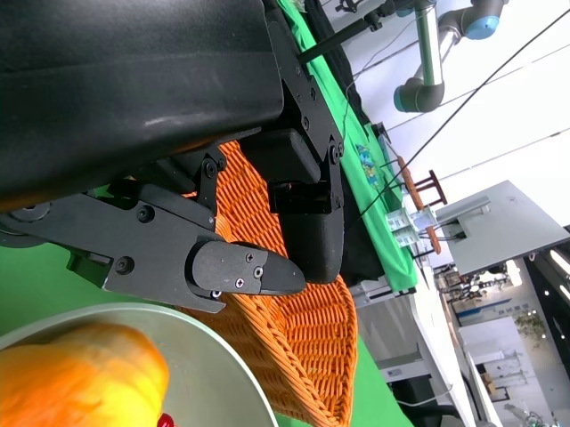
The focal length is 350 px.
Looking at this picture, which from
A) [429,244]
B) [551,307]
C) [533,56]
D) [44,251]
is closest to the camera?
[44,251]

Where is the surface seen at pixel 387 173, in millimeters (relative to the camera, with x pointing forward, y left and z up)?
(1293, -359, 148)

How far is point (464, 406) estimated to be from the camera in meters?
1.175

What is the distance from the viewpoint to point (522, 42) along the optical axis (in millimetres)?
1627

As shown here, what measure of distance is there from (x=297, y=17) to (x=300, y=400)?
0.817 m

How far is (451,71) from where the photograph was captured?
1.735 meters

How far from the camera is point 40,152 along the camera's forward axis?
0.176ft

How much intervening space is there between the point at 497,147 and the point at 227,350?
80.65 inches

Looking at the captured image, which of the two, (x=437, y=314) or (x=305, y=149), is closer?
(x=305, y=149)

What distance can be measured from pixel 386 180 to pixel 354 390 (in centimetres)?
79.9

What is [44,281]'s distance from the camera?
21.1 cm

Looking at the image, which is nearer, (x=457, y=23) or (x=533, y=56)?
(x=457, y=23)

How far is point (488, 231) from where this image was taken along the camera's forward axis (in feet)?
4.195

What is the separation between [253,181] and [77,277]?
206 millimetres

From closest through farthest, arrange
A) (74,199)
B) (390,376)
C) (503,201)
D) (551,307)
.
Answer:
(74,199) < (390,376) < (503,201) < (551,307)

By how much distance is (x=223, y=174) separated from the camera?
0.388 metres

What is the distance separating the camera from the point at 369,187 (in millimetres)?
904

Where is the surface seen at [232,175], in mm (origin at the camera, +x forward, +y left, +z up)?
(389, 65, 42)

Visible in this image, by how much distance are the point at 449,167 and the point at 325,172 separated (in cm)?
200.9

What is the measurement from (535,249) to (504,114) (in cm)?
96.0

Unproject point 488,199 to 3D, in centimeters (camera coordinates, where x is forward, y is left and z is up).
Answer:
(136.8, -78.0, 5.6)

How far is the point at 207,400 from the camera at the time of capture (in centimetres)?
20.9
